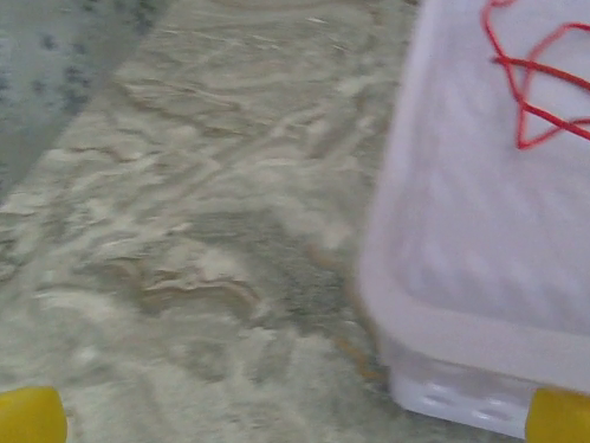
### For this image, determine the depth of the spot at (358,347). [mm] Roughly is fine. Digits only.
170

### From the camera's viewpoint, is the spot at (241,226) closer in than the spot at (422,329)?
No

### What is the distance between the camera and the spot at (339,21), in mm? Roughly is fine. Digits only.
315

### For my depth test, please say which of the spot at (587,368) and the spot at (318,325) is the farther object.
spot at (318,325)

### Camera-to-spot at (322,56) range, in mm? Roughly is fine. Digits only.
293

